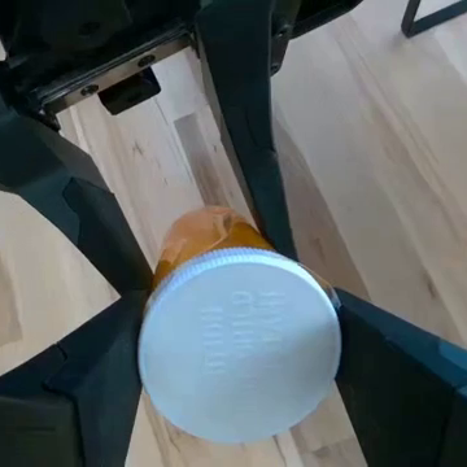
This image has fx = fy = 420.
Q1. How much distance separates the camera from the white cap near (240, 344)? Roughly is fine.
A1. 9 cm from the camera.

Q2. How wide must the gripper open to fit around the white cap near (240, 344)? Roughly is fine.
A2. Best guess: 4 cm.

